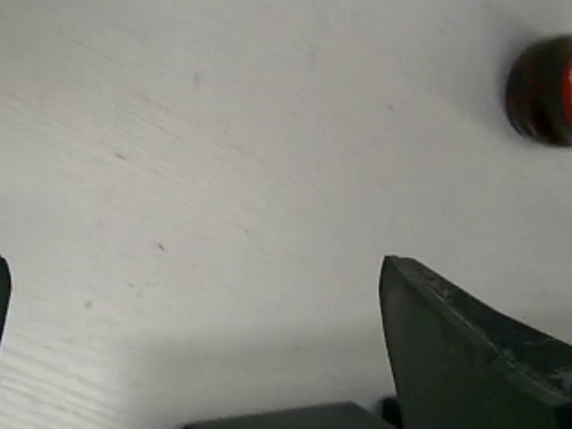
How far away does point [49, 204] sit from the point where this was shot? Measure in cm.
It's roughly 30.7 cm from the lens.
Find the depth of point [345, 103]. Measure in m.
About 0.375 m.
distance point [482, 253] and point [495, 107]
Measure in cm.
About 8.6 cm.
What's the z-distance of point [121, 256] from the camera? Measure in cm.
Roughly 32.6 cm from the viewpoint.
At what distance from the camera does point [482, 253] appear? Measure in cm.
Its depth is about 43.3 cm.
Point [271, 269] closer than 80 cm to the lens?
yes
